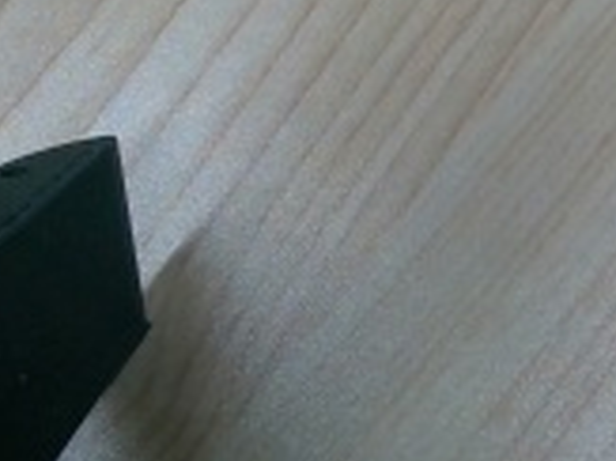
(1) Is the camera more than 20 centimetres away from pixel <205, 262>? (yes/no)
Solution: no
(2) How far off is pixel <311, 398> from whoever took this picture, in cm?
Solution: about 9.6 centimetres
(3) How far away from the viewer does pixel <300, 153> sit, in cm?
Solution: about 10.6 centimetres
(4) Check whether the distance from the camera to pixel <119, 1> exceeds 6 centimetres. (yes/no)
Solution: yes
